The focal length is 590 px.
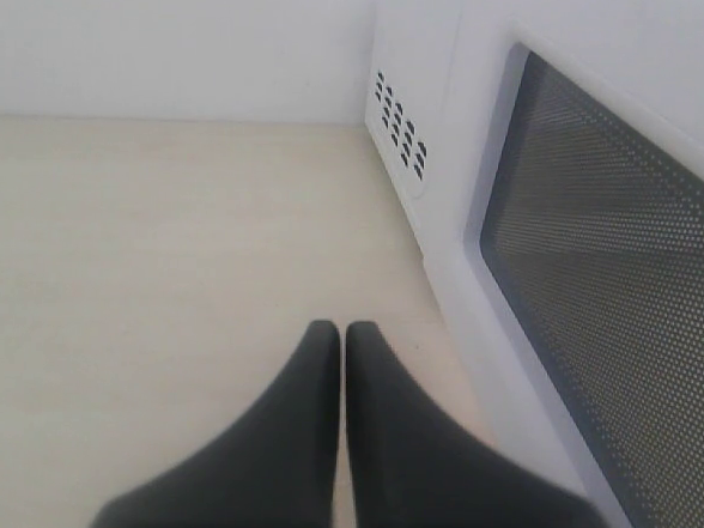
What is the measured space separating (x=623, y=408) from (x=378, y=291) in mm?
229

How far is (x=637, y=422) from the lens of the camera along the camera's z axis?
0.217 meters

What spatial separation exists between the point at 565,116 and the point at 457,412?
18.1cm

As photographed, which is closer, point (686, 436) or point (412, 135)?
point (686, 436)

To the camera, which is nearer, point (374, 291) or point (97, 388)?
point (97, 388)

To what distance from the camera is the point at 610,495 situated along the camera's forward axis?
0.229 meters

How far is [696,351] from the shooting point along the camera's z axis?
191mm

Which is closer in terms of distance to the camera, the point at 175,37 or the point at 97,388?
the point at 97,388

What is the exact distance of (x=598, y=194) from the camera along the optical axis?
0.236m

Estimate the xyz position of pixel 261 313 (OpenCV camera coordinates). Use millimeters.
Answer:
(-62, 34, 407)

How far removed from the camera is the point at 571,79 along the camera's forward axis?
0.793 feet

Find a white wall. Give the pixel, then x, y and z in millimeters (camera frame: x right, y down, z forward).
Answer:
(169, 43), at (-184, -222, 585)

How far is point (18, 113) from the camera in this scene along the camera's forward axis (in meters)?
0.616

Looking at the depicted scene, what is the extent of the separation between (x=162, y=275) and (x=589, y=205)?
30.3cm

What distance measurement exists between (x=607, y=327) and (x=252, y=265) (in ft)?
0.915

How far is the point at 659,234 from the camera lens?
0.204 metres

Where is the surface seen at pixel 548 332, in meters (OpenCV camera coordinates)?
(0.091, 0.031, 0.277)

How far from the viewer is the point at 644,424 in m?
0.214
